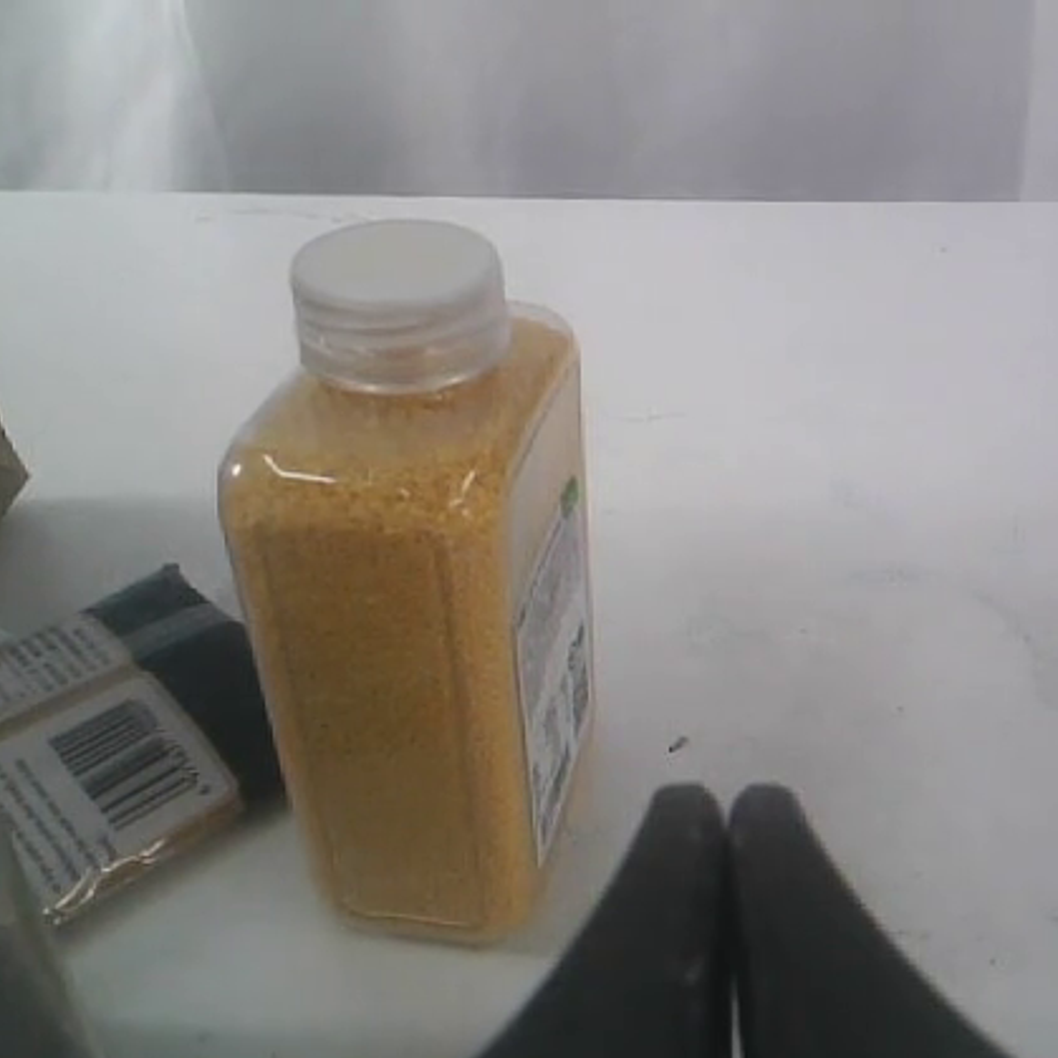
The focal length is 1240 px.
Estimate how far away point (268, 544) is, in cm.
23.7
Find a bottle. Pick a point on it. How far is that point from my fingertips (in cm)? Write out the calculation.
Where the fingertips would meet: pixel (719, 901), depth ≈ 12.0 cm
Bottle: pixel (417, 609), depth ≈ 24.1 cm
Ahead = object depth - fingertip depth = 24.1 - 12.0 = 12.1 cm
Right of the fingertips ≈ -5.7 cm
Down from the fingertips ≈ -2.3 cm
Straight-line distance = sqrt(ahead^2 + right^2 + down^2) = sqrt(12.1^2 + (-5.7)^2 + (-2.3)^2) = 13.6 cm
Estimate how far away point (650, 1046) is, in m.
0.075
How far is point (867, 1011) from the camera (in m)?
0.078
